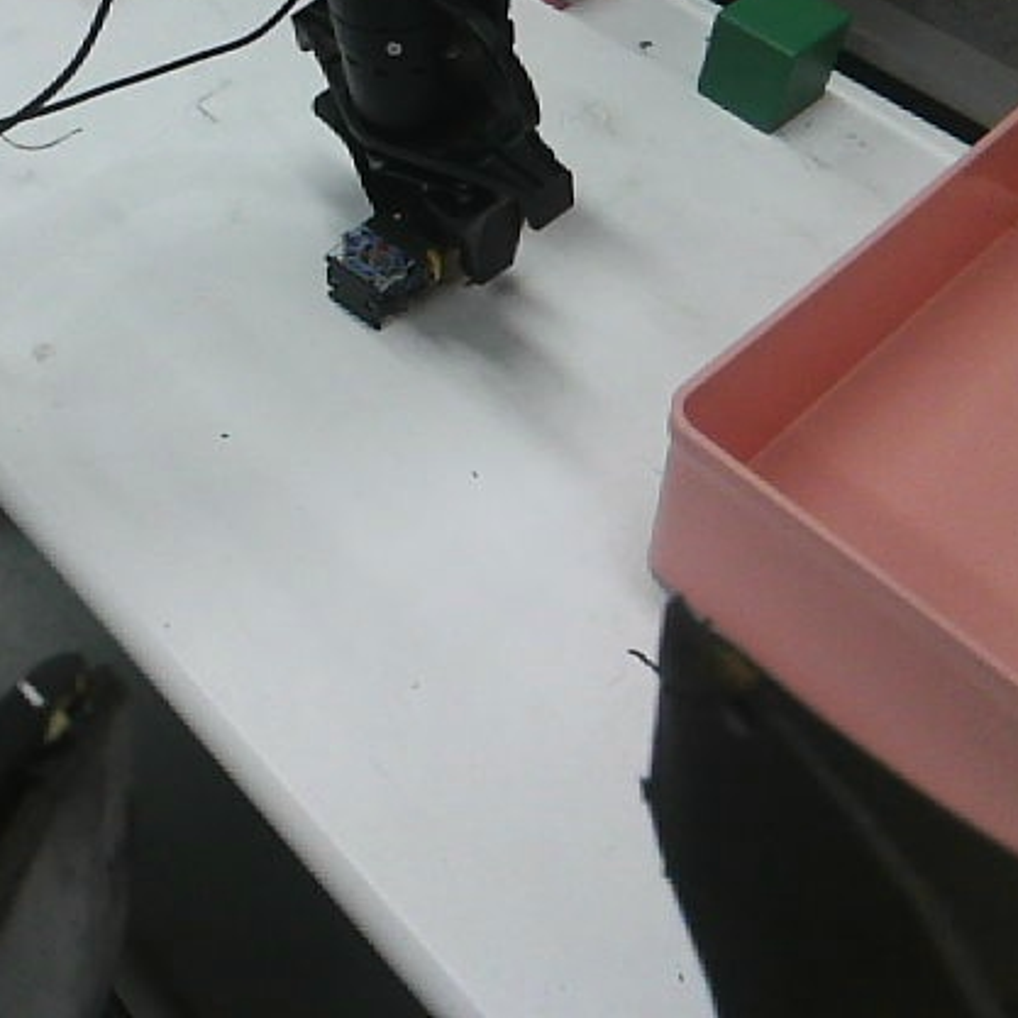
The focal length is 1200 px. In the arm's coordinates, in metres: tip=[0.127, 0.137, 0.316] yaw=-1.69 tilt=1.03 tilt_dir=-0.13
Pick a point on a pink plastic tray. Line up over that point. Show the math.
Pink plastic tray: at (902, 516)
Spot straight below the gripper: below the picture
Error right in the picture ≈ 0.211 m
Error up in the picture ≈ 0.216 m
Picture right, in the arm's axes = (cos(yaw), sin(yaw)) = (cos(-1.69), sin(-1.69)) = (-0.119, -0.993)
Picture up, in the arm's axes = (-sin(yaw), cos(yaw)) = (0.993, -0.119)
Move = error right × picture right + error up × picture up = 0.211 × (-0.119, -0.993) + 0.216 × (0.993, -0.119) = (0.189, -0.235) m
Target = tip + move = (0.127, 0.137) + (0.189, -0.235) = (0.316, -0.098) m
Length of the move = √(0.189² + (-0.235)²) = 0.302 m
Lined up already (within 0.02 m)? 0.302 ≥ 0.02, so no
